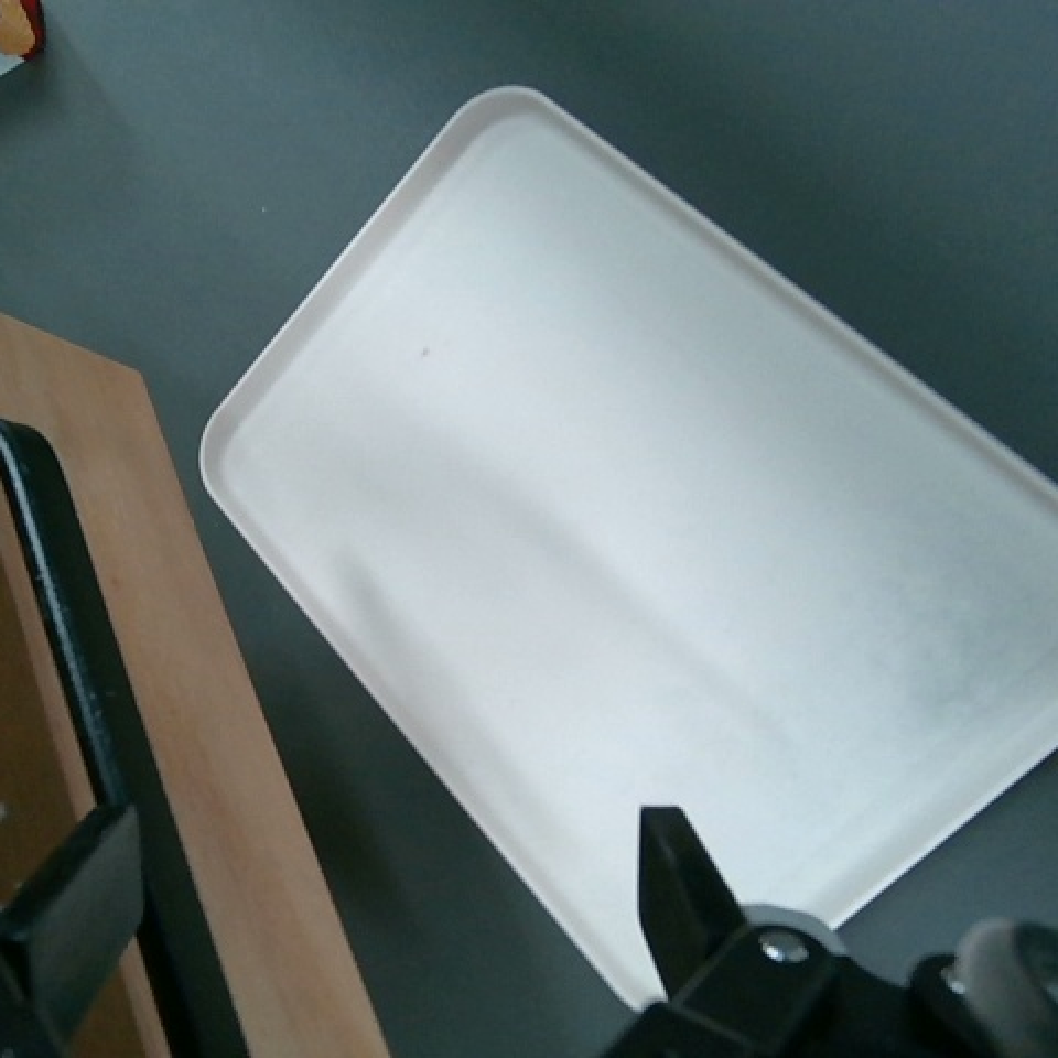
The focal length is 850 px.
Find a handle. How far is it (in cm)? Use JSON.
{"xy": [73, 620], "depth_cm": 21.5}
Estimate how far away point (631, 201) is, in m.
0.40
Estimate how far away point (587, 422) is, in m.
0.40
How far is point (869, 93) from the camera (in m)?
0.36
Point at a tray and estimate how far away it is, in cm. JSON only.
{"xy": [666, 508], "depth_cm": 38.1}
